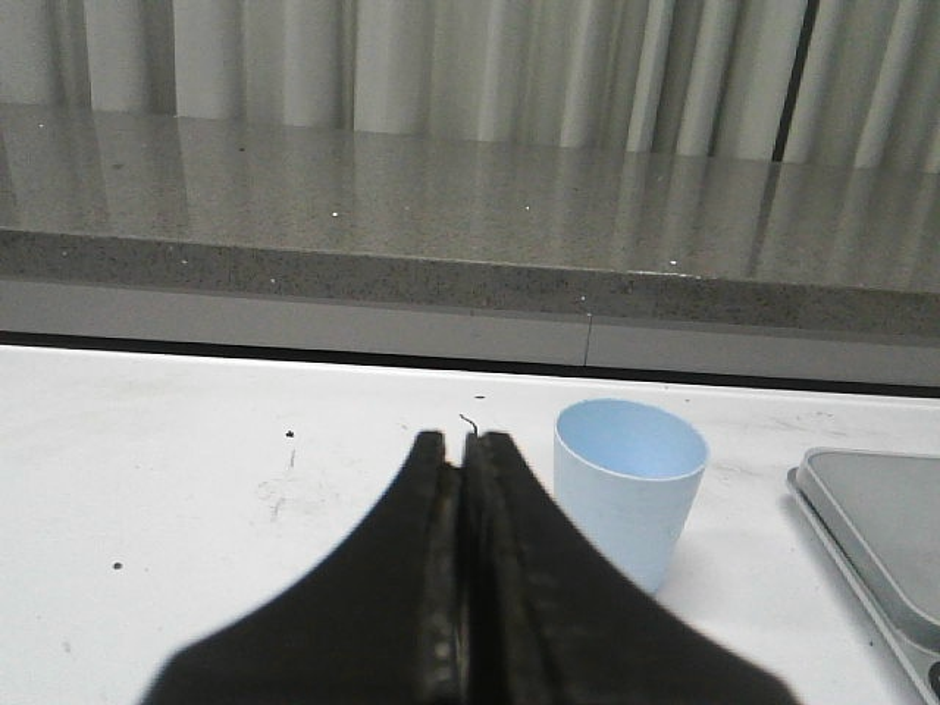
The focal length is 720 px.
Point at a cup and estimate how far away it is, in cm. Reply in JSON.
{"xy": [627, 483], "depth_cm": 33.0}
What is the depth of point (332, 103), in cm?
105.5
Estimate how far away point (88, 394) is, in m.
0.517
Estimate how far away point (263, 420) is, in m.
0.501
